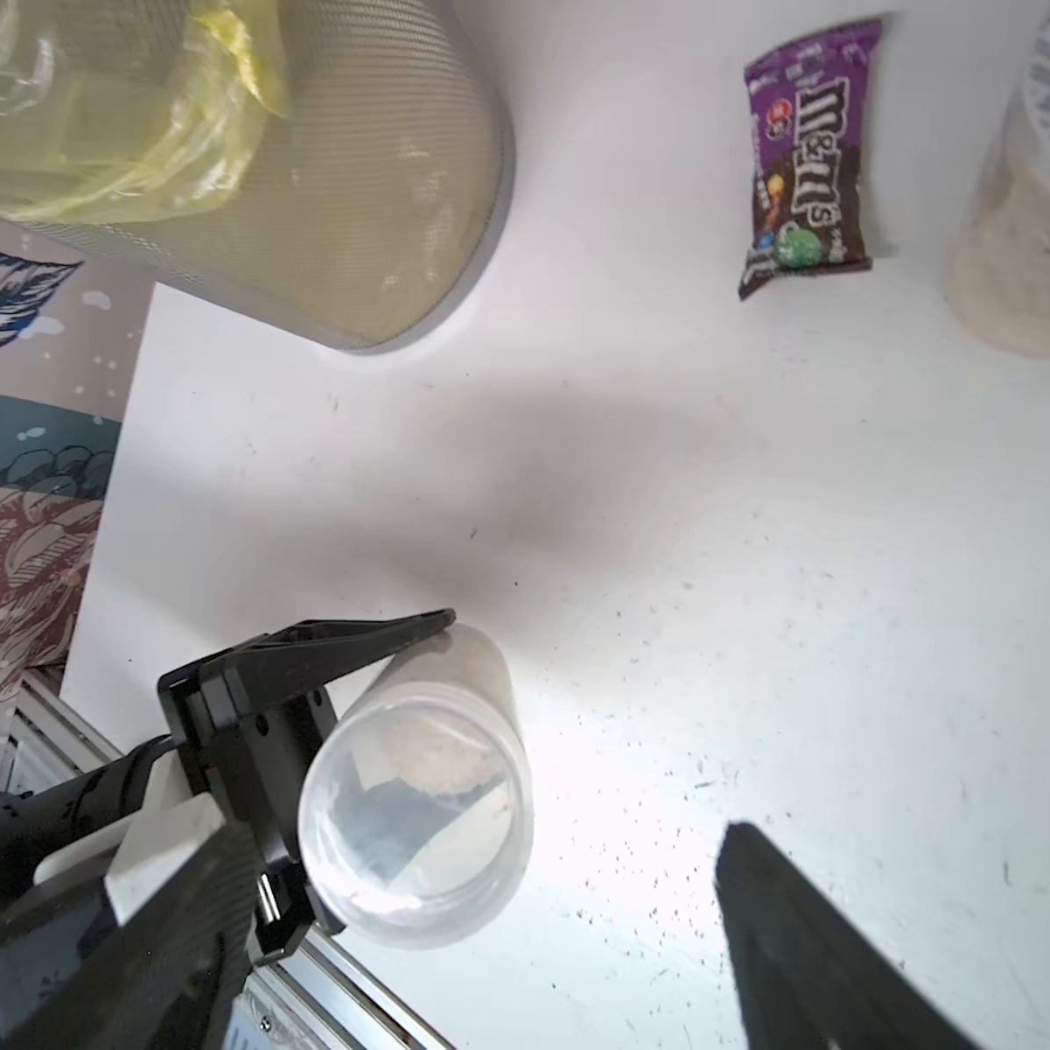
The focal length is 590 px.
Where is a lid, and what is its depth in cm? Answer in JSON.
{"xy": [417, 781], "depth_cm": 14.4}
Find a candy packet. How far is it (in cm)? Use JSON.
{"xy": [808, 81], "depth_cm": 29.5}
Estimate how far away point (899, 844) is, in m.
0.266
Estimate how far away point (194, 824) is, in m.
0.143
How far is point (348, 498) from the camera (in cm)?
44.5
